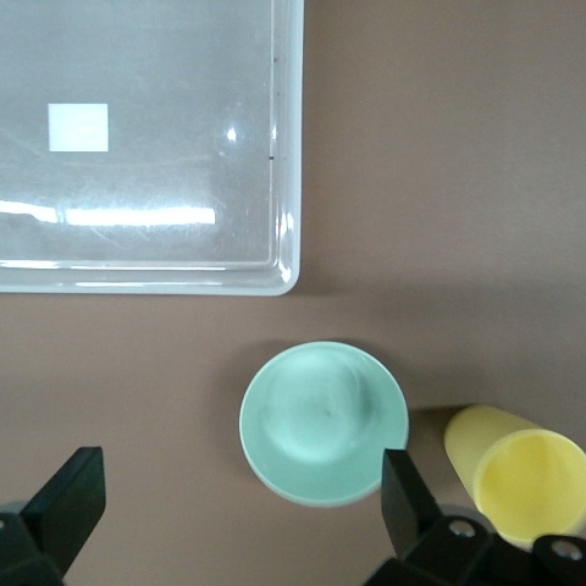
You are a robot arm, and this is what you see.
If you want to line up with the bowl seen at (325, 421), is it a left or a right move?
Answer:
Right.
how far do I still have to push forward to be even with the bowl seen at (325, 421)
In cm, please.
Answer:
21.3 cm.
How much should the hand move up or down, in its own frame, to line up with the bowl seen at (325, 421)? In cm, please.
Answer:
Down: 5.6 cm.
